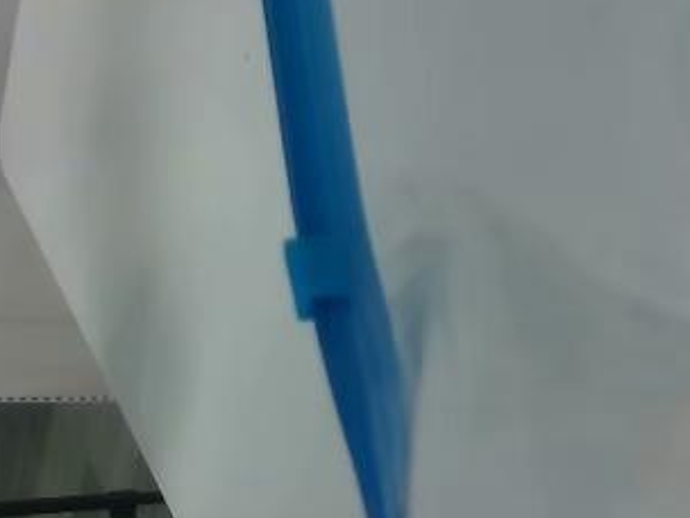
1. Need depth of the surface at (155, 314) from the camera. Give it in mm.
About 566 mm from the camera.
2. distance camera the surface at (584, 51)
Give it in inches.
Depth: 13.4 in.
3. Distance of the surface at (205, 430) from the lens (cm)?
Around 52.4 cm.
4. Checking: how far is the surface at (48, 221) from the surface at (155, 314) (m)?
Roughly 0.136 m.
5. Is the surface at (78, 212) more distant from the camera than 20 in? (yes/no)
Yes
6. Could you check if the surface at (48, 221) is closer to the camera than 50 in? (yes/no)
Yes
